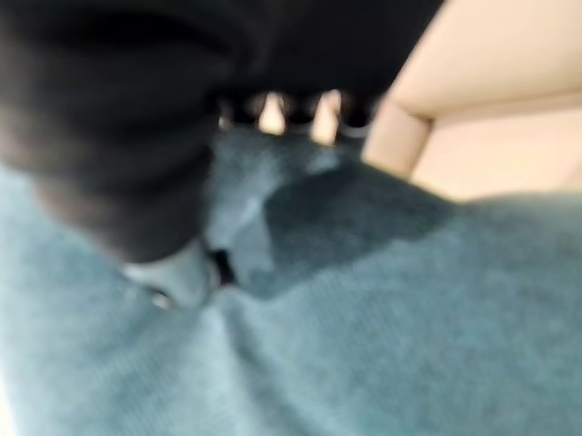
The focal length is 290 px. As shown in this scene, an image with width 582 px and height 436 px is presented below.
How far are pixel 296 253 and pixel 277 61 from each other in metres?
0.064

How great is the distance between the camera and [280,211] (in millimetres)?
107

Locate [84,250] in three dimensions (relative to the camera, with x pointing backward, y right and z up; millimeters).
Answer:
(-111, -75, -7)

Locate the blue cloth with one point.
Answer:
(364, 309)

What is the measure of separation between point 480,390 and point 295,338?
0.064 metres

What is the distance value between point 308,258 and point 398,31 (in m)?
0.070

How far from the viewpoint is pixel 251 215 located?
10.8cm

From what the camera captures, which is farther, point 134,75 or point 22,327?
point 22,327

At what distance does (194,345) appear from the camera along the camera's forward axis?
0.110 metres

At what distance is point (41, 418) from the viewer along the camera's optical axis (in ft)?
0.351

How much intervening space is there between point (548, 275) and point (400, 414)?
2.92 inches

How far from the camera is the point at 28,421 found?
4.26 inches

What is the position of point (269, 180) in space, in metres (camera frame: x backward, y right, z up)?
(-0.105, -0.003, 0.019)

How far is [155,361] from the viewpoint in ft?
0.353

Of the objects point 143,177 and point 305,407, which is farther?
point 305,407

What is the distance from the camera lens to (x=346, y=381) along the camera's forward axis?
0.331ft

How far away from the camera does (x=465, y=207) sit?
0.108 meters
